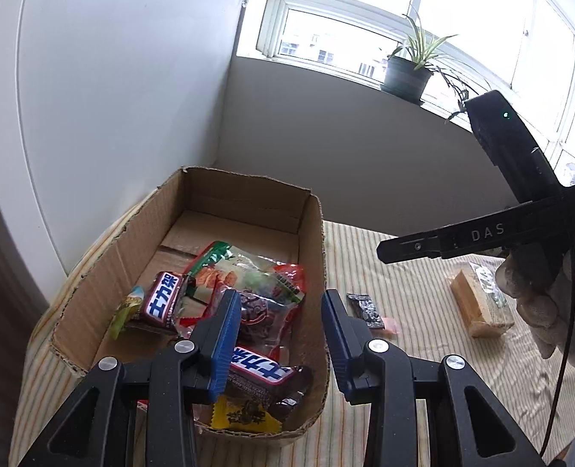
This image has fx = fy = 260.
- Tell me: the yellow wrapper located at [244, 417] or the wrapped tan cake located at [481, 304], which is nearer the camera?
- The yellow wrapper, I think.
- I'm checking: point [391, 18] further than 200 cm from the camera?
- No.
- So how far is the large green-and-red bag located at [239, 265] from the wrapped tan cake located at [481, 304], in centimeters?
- They're about 29.9 cm apart.
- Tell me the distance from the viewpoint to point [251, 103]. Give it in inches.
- Estimated at 25.8 in.
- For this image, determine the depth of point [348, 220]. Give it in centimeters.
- It's about 87.0 cm away.
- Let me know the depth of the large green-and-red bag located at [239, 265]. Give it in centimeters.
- 25.2 cm from the camera.
